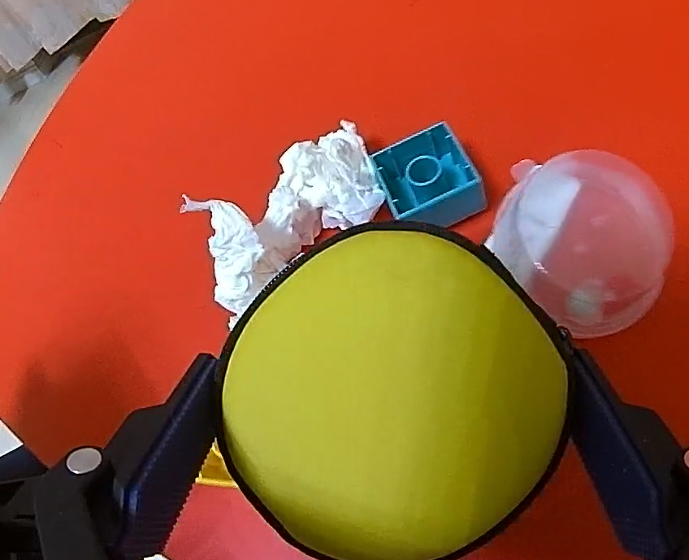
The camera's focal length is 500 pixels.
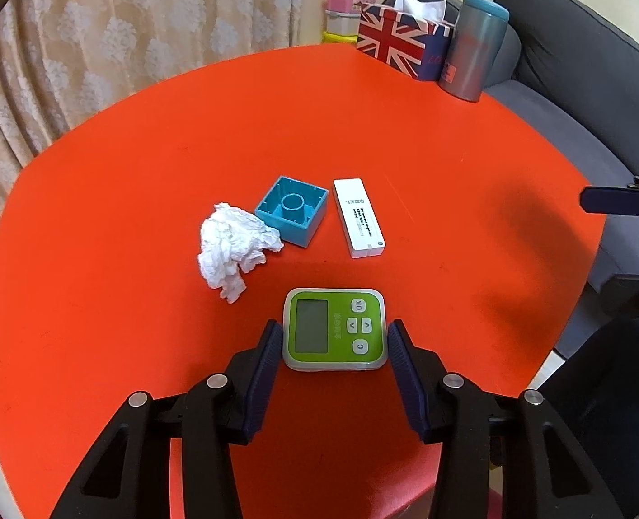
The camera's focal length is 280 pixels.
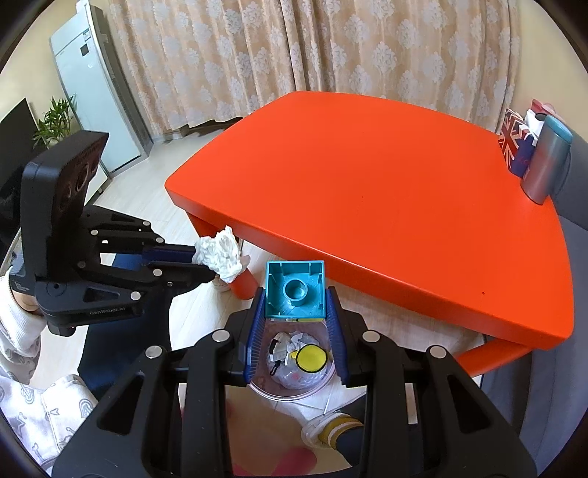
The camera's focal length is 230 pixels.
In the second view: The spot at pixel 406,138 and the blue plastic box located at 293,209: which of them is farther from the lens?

spot at pixel 406,138

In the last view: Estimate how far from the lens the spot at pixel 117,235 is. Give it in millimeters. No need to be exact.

145

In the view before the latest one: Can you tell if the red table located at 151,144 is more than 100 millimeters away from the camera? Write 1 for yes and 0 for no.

1

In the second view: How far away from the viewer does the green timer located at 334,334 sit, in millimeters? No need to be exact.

120

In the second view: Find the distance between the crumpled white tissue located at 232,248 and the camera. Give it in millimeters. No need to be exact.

131

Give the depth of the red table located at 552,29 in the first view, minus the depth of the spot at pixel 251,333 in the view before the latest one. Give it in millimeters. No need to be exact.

68

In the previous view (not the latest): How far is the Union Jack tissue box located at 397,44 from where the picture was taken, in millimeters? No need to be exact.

308

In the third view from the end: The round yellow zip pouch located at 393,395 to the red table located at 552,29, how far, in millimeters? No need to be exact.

198

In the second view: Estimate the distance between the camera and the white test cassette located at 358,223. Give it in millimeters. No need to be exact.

163

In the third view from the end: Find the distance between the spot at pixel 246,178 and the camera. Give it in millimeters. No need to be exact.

229

